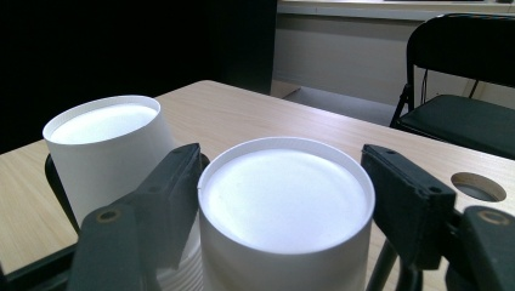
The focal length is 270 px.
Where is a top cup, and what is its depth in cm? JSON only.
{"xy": [286, 200], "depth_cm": 7.6}
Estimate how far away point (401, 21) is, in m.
1.21
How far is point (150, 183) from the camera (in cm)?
7.2
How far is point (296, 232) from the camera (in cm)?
6.6
